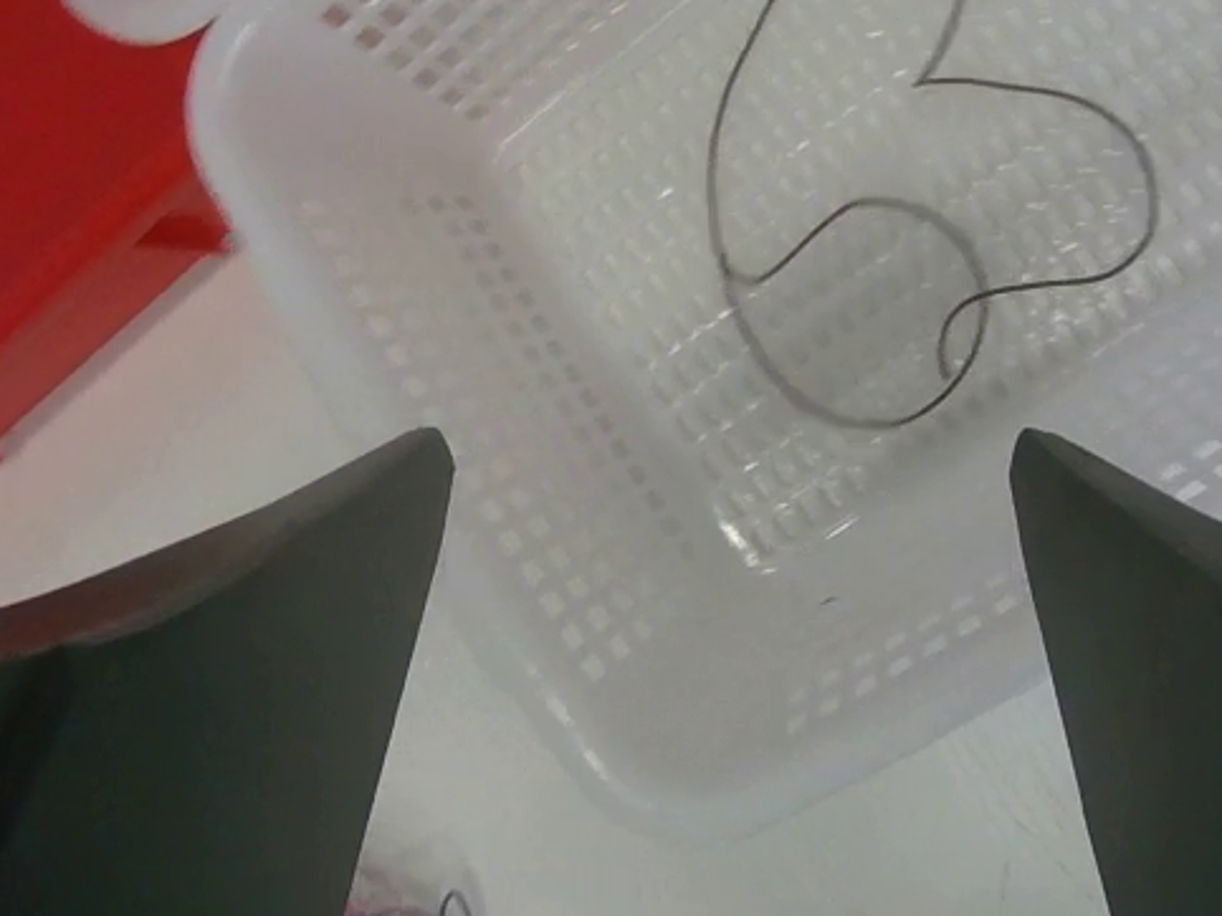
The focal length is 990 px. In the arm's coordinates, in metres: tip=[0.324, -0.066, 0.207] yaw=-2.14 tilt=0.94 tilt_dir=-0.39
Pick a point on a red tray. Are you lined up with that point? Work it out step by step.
Red tray: pixel (16, 120)
Going straight down, the gripper lands at: (867, 408)
Error right in the image ~ -0.378 m
Error up in the image ~ 0.123 m
Image right, in the arm's axes = (cos(yaw), sin(yaw)) = (cos(-2.14), sin(-2.14)) = (-0.539, -0.842)
Image up, in the arm's axes = (-sin(yaw), cos(yaw)) = (0.842, -0.539)
Move = error right * image right + error up * image up = -0.378 * (-0.539, -0.842) + 0.123 * (0.842, -0.539) = (0.307, 0.252) m
Target = tip + move = (0.324, -0.066) + (0.307, 0.252) = (0.631, 0.186) m
Length of the move = sqrt(0.307**2 + 0.252**2) = 0.397 m
Lined up (within 0.02 m)? 0.397 >= 0.02, so no
